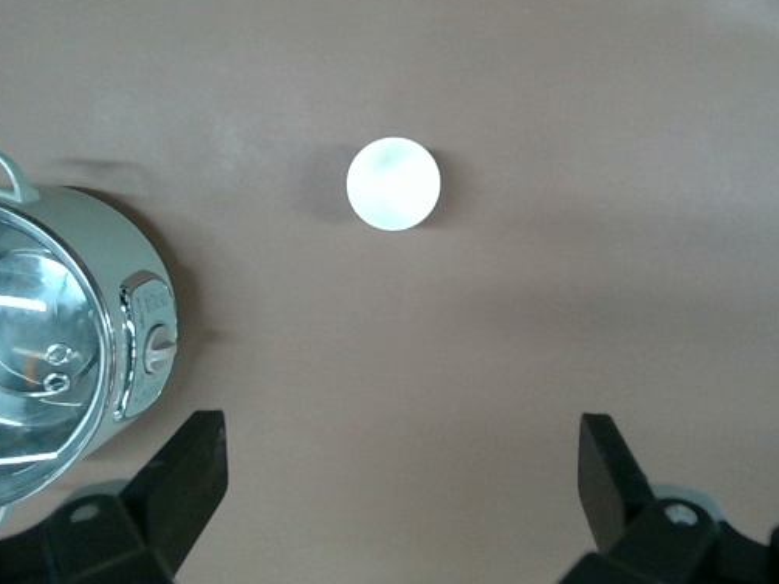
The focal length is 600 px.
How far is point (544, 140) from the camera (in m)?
0.584
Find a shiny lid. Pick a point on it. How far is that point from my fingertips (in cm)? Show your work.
Where the fingertips would meet: pixel (402, 445), depth ≈ 16.4 cm
Shiny lid: pixel (24, 321), depth ≈ 50.1 cm
Ahead = object depth - fingertip depth = 50.1 - 16.4 = 33.7 cm
Right of the fingertips ≈ -34.0 cm
Down from the fingertips ≈ 2.4 cm
Straight-line distance = √(ahead² + right² + down²) = √(33.7² + (-34.0)² + 2.4²) = 47.9 cm
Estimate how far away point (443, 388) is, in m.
0.594
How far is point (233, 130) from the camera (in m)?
0.571
